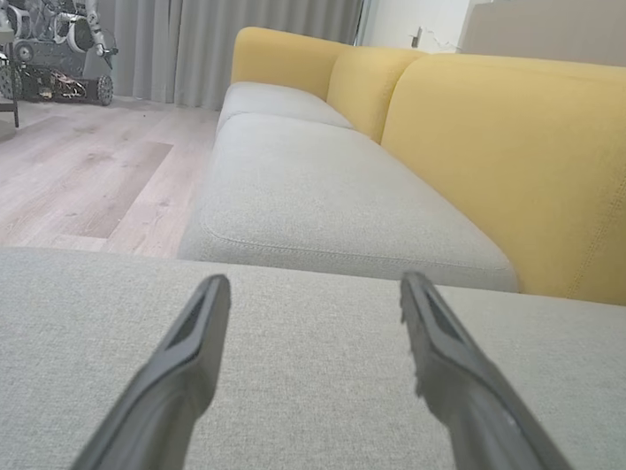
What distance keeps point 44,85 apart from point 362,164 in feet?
8.677

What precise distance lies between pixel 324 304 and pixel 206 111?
341.2 centimetres

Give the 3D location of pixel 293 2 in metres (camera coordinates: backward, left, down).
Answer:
(-3.407, 0.153, -1.814)

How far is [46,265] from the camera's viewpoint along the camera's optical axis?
419mm

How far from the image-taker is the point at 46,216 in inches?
51.73

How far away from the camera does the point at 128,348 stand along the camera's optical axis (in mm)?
316

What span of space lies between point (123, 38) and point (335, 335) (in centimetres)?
366.3

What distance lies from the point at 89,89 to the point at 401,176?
2706mm

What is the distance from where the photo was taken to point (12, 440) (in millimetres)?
234

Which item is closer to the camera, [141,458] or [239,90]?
[141,458]

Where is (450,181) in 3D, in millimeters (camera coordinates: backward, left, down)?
(-1087, -344, -132)

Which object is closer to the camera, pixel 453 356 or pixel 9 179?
pixel 453 356

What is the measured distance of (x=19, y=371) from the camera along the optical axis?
0.923 ft

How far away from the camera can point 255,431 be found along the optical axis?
26.4 cm

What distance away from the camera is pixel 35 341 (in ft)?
1.020

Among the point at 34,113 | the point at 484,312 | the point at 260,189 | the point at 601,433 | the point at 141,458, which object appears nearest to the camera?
the point at 141,458

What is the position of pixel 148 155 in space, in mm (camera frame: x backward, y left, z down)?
(-2099, 796, -385)

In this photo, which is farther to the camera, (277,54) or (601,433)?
(277,54)

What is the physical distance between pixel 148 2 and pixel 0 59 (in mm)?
1128

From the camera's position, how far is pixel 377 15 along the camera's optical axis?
300.2cm

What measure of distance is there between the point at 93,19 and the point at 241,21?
1.069 metres

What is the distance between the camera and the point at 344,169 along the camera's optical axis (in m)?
0.987

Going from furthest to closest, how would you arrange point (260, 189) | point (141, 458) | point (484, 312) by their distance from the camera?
point (260, 189), point (484, 312), point (141, 458)
